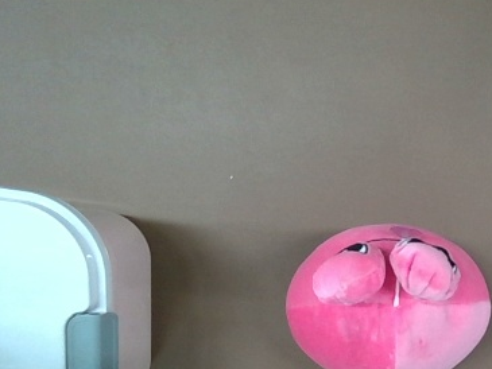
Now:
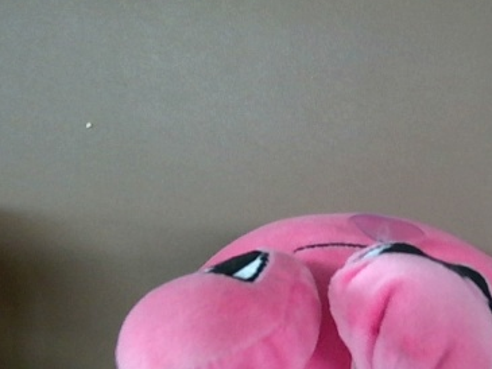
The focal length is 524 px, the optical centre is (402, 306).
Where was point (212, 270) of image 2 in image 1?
[348, 249]
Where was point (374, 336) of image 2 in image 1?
[409, 270]
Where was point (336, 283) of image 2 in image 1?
[393, 254]
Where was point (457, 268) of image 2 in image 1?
[436, 247]
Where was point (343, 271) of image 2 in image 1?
[395, 249]
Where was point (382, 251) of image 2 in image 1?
[408, 241]
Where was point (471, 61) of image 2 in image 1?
[440, 137]
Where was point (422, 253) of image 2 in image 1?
[422, 241]
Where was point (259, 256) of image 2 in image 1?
[362, 245]
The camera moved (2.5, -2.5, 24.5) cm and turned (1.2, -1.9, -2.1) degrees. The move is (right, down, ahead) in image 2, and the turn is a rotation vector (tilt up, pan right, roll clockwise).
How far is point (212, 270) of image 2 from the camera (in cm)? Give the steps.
Match in image 1: (348, 249)
Lens distortion: small
Corrected for the turn = (348, 249) rotated by (-1.2, 1.9, 2.1) degrees = (368, 259)
Shift in x = 368 − 212 = 156 px
Pixels from centre = 368 − 402 = -34 px
Depth = (focal length × move right − pixels from centre × move ahead) ÷ shift = (524 × 2.5 − (-34) × 24.5) ÷ 156 = (1310 − (-833)) ÷ 156 = 2143 ÷ 156 = 13.7 cm
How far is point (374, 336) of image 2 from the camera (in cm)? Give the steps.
Match in image 1: (409, 270)
Lens distortion: small
Corrected for the turn = (409, 270) rotated by (-1.2, 1.9, 2.1) degrees = (427, 282)
Shift in y = 282 − 336 = -54 px
Pixels from centre = 282 − 306 = -24 px
Depth = (focal length × move down − pixels from centre × move ahead) ÷ shift = (524 × (-2.5) − (-24) × 24.5) ÷ (-54) = (-1310 − (-588)) ÷ (-54) = -722 ÷ (-54) = 13.4 cm
